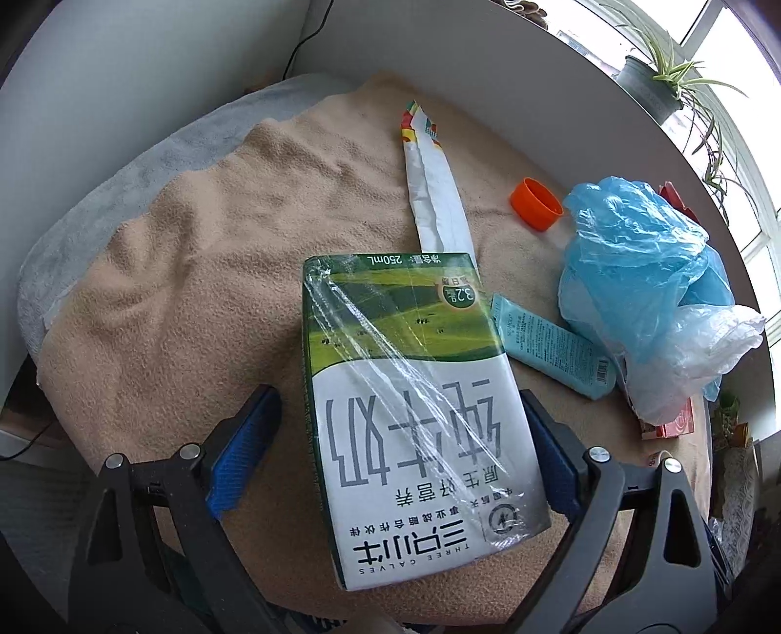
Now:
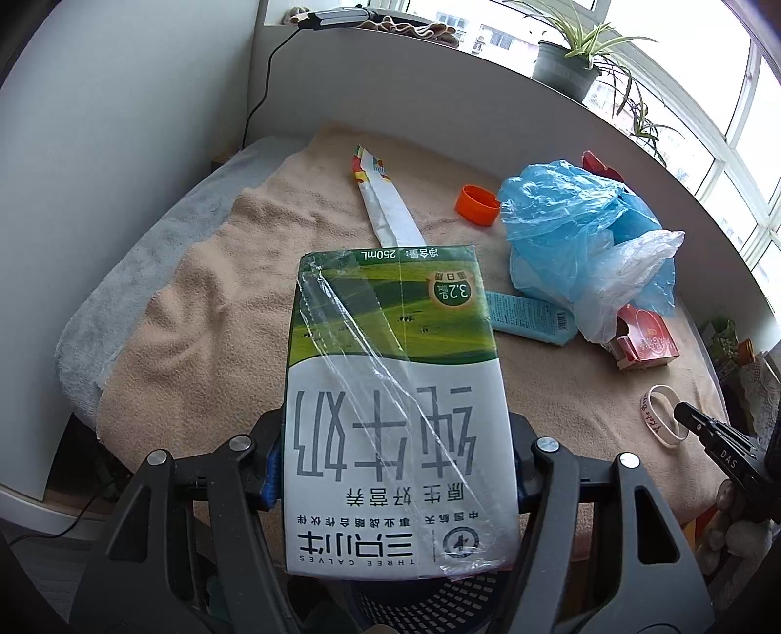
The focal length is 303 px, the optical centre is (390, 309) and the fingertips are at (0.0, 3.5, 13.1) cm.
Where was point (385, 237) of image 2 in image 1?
[422, 212]
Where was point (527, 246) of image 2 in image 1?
[594, 273]
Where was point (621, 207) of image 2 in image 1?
[704, 261]
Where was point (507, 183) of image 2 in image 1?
[583, 188]
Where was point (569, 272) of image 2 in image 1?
[645, 327]
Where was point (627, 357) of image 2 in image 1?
[656, 431]
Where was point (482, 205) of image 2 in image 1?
[543, 205]
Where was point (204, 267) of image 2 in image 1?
[186, 201]
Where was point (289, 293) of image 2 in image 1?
[281, 257]
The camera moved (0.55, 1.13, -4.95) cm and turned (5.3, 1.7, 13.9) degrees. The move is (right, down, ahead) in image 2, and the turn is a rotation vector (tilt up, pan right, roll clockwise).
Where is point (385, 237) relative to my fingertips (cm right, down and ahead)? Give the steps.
Same point in image 1: (422, 212)
Lens distortion: small
Corrected for the turn = (422, 212) rotated by (-5.3, -1.7, -13.9) degrees = (392, 238)
Disparity in x = 392 - 385 = 7 px, too small to triangulate
Depth by eye ~ 23.1 cm
Right of the camera = (x - centre x) * depth / focal length = (385 - 390) * 23.1 / 303 = -0.4 cm
Down from the camera = (y - centre y) * depth / focal length = (237 - 309) * 23.1 / 303 = -5.5 cm
From the fingertips = (right, down, depth) - fingertips = (-0.4, -5.5, 23.1) - (0.0, 3.5, 13.1) = (-0.4, -9.0, 10.0) cm
Would closing now pinch that exact spot? no
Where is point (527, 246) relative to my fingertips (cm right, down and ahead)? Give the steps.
Same point in image 1: (594, 273)
Lens distortion: too large to triangulate
Depth by eye ~ 18.3 cm
Right of the camera ~ 9.1 cm
Down from the camera ~ -4.2 cm
From the fingertips = (right, down, depth) - fingertips = (9.1, -4.2, 18.3) - (0.0, 3.5, 13.1) = (9.1, -7.7, 5.2) cm
Would closing now pinch that exact spot? no
